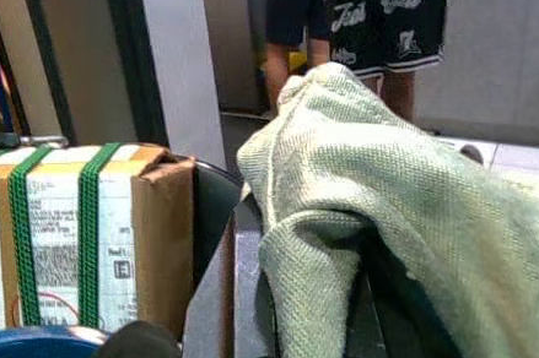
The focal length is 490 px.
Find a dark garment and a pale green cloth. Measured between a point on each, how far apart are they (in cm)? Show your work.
Dark garment: pixel (391, 32), depth: about 105.1 cm
Pale green cloth: pixel (513, 266), depth: about 6.7 cm
Offset in the image plane: about 39.3 cm
Depth offset = 105.1 - 6.7 = 98.4 cm
Straight-line distance = sqrt(offset in the image plane^2 + depth offset^2) = sqrt(39.3^2 + 98.4^2) = 106.0 cm
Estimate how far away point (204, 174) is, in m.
0.44
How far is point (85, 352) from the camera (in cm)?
33.3
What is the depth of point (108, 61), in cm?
95.8
